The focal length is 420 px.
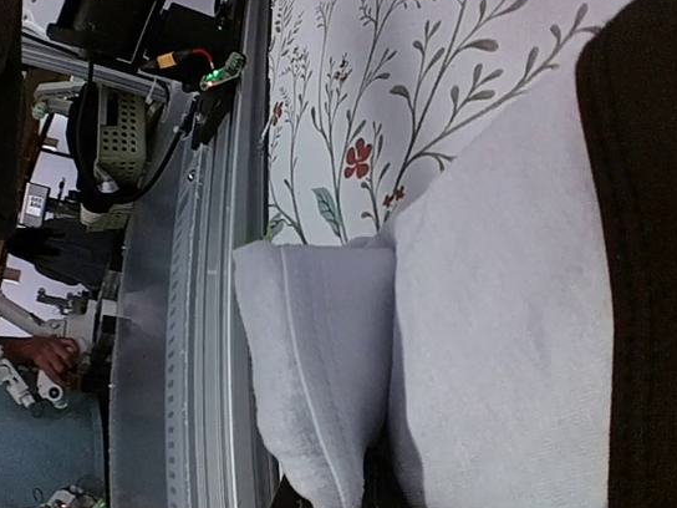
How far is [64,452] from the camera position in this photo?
0.659 m

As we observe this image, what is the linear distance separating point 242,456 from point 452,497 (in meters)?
0.147

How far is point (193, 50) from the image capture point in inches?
12.38

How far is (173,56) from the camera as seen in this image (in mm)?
310

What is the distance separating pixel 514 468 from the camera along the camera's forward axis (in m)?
0.056

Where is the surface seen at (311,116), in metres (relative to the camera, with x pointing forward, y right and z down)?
(0.184, -0.012, -0.062)

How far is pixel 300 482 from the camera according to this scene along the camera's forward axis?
0.234ft

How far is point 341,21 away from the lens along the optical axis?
18.0 centimetres

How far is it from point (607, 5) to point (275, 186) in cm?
15.9

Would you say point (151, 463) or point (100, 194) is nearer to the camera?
point (151, 463)

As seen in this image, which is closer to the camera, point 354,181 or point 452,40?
point 452,40

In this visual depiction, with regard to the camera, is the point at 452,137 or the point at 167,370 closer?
the point at 452,137

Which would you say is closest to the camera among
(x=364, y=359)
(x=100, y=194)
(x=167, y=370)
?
(x=364, y=359)

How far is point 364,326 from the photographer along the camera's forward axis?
87mm

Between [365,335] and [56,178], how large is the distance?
4083 mm

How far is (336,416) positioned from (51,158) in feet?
13.978

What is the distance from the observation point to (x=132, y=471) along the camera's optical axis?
15.00 inches

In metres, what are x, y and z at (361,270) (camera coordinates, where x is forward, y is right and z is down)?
(0.093, 0.005, 0.004)

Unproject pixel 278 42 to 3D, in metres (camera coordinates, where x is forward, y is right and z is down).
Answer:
(0.246, -0.038, -0.134)

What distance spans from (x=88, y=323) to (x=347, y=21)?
3.024 feet

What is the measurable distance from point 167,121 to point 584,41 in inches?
23.78

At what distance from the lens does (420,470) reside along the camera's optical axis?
0.073m

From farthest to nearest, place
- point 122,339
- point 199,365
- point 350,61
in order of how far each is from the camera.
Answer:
1. point 122,339
2. point 199,365
3. point 350,61
